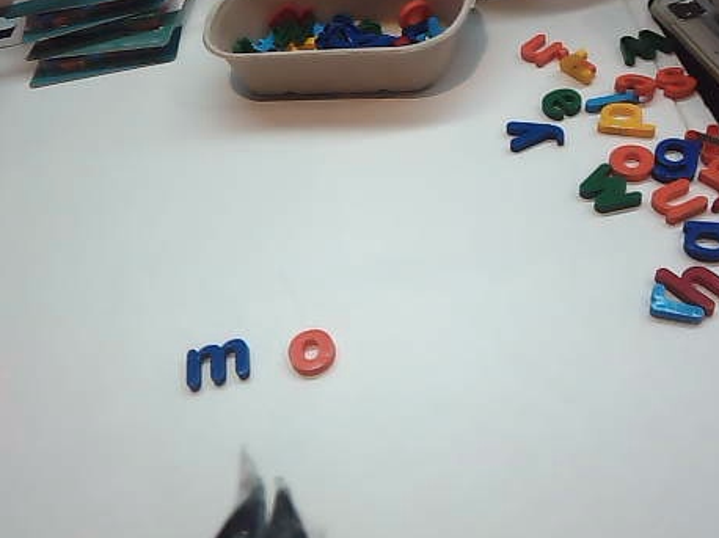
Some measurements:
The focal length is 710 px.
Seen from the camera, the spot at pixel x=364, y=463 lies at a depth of 13.2 inches.
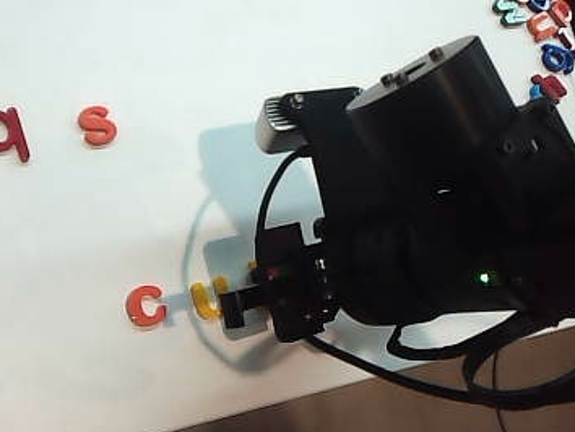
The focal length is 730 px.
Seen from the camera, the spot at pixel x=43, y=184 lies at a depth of 16.7 inches.
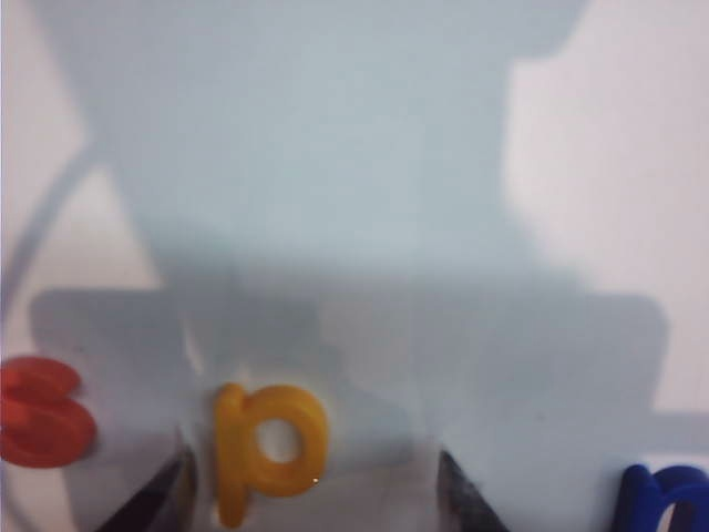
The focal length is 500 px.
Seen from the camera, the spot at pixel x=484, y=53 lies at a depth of 3.3 inches.
